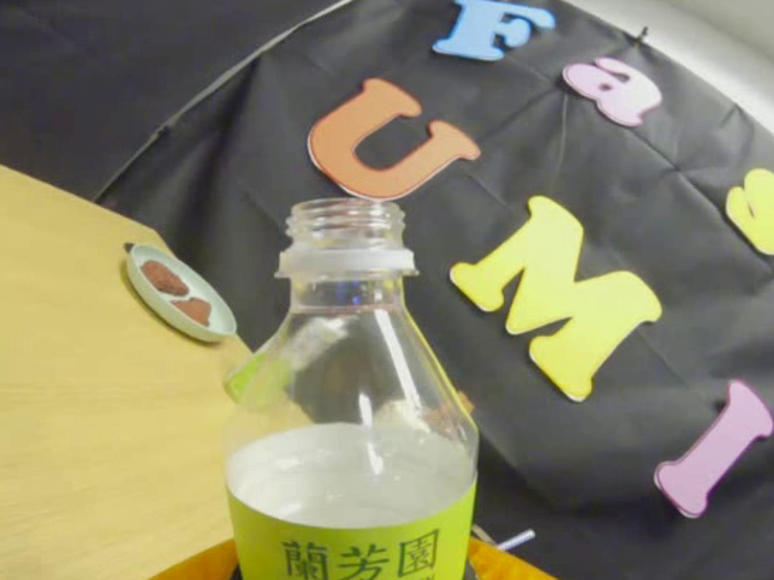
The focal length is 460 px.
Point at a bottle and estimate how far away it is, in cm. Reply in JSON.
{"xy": [350, 429], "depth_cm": 9.1}
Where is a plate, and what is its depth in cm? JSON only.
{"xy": [217, 330], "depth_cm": 64.2}
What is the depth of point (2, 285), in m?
0.345
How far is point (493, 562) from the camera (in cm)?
11.5
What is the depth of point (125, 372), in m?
0.419
